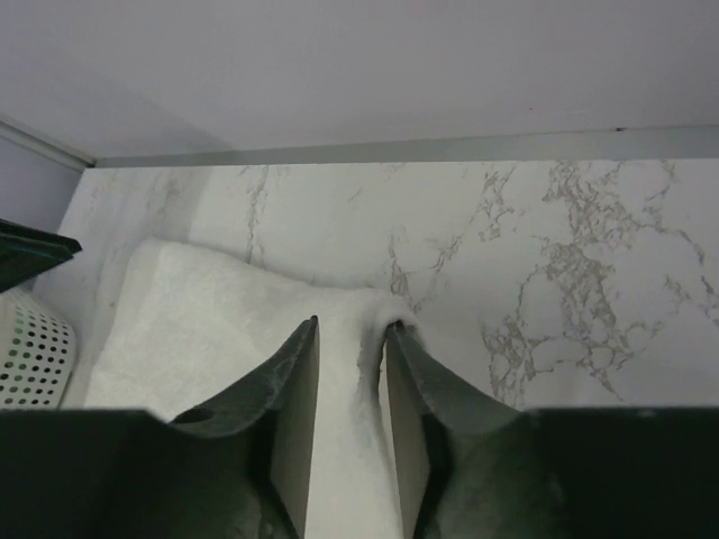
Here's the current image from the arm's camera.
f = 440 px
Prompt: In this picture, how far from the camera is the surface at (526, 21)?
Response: 7.1in

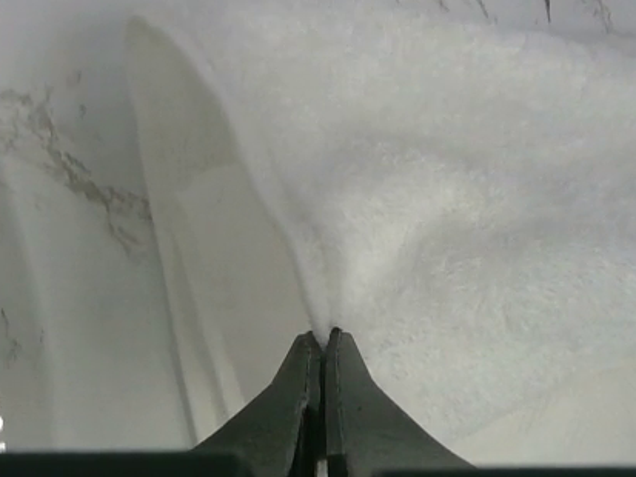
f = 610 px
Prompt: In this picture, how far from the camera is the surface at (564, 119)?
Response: 11.2in

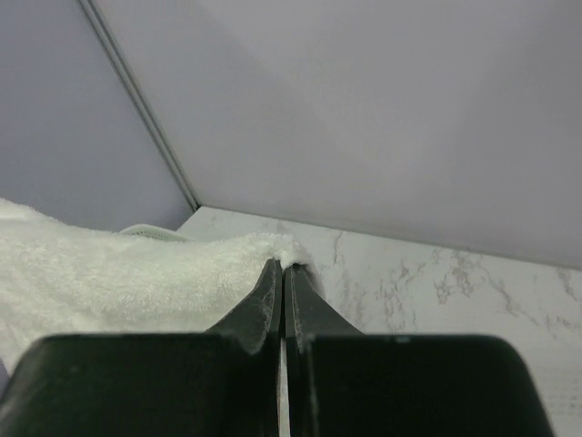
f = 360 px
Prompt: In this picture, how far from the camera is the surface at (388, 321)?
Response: 24.6in

